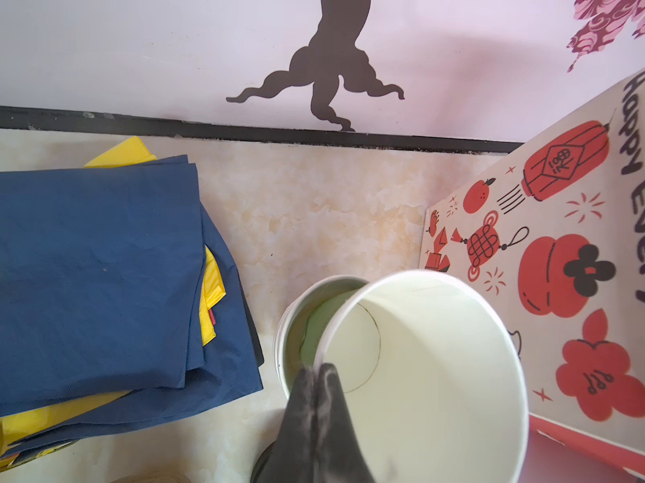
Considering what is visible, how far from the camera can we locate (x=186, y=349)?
9.47 inches

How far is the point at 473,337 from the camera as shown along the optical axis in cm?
12.5

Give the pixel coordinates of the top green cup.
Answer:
(424, 355)

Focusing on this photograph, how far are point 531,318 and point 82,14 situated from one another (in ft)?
1.563

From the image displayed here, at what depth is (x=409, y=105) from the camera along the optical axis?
0.413m

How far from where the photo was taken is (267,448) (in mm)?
290

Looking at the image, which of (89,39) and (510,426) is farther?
(89,39)

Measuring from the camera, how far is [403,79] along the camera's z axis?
14.64 inches

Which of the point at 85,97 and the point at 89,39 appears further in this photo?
the point at 85,97

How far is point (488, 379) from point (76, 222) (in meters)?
0.350

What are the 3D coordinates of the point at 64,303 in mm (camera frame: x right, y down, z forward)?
(-245, 55, 250)

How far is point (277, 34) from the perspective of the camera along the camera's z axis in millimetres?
297

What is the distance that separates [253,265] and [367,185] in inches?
7.69

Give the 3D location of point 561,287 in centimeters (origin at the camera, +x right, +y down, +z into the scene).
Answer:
(15.9, 2.8, 18.8)

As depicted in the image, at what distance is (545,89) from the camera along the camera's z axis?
1.351 feet

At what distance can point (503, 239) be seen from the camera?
0.242 metres

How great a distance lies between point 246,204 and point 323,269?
0.129 m

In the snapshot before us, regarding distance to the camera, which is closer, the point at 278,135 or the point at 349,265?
the point at 349,265
